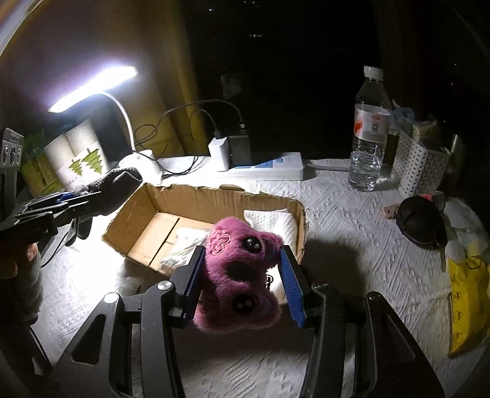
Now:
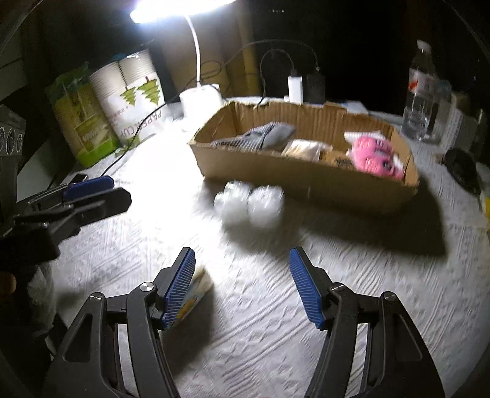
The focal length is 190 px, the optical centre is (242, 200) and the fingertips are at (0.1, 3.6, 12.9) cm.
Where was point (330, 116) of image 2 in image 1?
[228, 197]
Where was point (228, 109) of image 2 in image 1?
[142, 191]
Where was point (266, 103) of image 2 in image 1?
[170, 186]
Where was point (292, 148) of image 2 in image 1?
[181, 242]
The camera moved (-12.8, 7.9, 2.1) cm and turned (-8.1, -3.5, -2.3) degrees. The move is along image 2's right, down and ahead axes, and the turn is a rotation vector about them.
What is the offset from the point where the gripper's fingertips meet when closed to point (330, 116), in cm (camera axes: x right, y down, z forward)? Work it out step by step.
Same point in image 1: (228, 197)
Lens distortion: too large to triangulate
Depth by eye ≈ 22.9 cm
Right of the camera ≈ 12.6 cm
Down from the camera ≈ -12.1 cm
From the fingertips = (right, down, depth) - fingertips = (12.6, -12.1, 22.9) - (0.1, 3.6, 12.9) = (12.5, -15.7, 10.0) cm
Would closing now pinch that exact spot? no
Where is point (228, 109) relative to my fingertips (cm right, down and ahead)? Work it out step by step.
Same point in image 1: (142, 191)
Lens distortion: too large to triangulate
Depth by eye ≈ 27.4 cm
Right of the camera ≈ -2.2 cm
Down from the camera ≈ -14.4 cm
From the fingertips = (right, down, depth) - fingertips = (-2.2, -14.4, 27.4) - (0.1, 3.6, 12.9) = (-2.3, -18.0, 14.5) cm
Would closing now pinch that exact spot? no
